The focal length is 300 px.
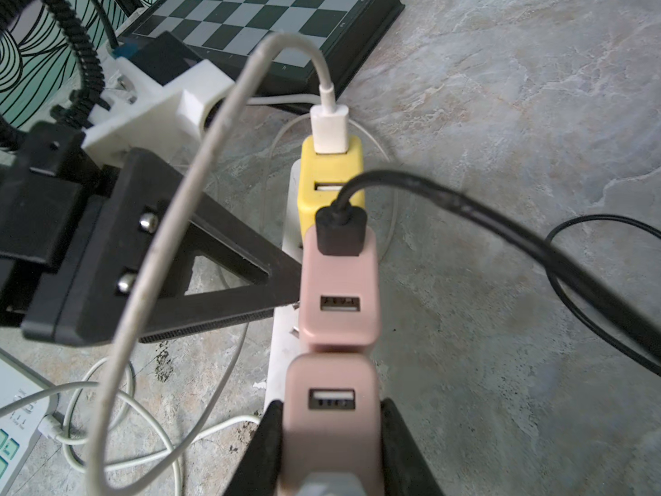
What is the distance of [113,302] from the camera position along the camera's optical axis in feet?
0.352

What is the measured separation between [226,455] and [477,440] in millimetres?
149

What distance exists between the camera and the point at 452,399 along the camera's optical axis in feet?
0.575

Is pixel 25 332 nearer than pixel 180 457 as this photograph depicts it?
Yes

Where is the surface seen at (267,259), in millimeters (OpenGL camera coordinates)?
(-30, -5, -147)

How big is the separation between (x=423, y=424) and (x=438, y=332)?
49mm

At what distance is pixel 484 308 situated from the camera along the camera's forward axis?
191mm

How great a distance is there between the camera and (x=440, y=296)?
200mm

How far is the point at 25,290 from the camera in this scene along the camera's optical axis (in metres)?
0.099

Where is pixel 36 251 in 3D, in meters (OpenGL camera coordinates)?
(-0.093, -0.001, -0.095)

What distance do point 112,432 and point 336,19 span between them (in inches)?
15.07

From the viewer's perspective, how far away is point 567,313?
0.179 metres

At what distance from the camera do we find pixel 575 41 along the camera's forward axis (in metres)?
0.259

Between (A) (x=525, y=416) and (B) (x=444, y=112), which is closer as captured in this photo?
(A) (x=525, y=416)

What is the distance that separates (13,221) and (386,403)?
12.8 cm

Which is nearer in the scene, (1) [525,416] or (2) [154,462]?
(1) [525,416]

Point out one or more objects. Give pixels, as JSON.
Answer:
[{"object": "white cable", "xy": [49, 428]}, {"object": "black cable", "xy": [496, 218]}]

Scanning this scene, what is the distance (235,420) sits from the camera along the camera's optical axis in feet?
0.651
